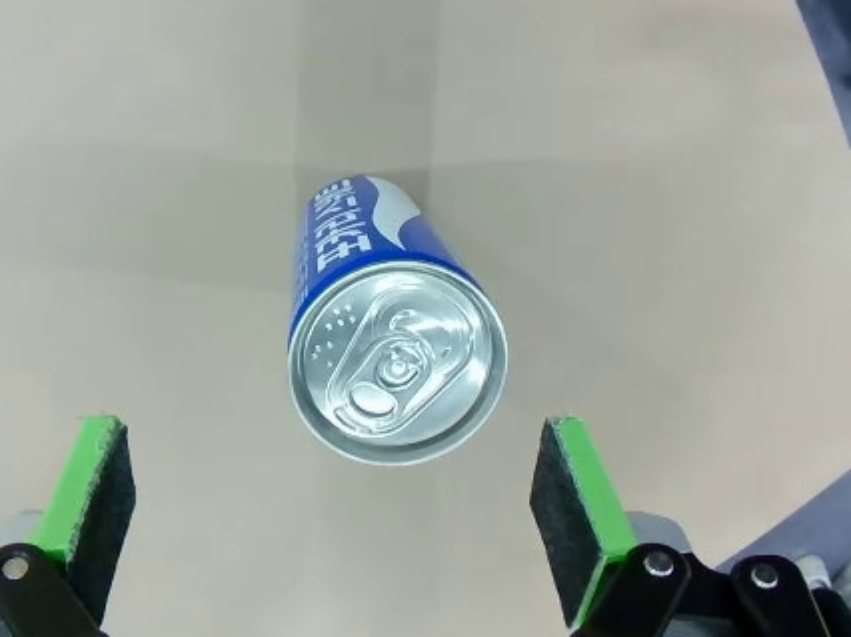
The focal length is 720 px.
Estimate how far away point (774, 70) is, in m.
0.280
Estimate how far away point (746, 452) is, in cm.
32.9
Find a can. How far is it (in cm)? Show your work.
Position in the image: (394, 346)
Edge pixels: (292, 320), (498, 320)
Apparent size = 498 - 292 = 206 px
Physical size: about 4.8 cm
Depth = focal length * physical size / apparent size = 720 * 4.8 / 206 = 16.8 cm
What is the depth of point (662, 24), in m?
0.274
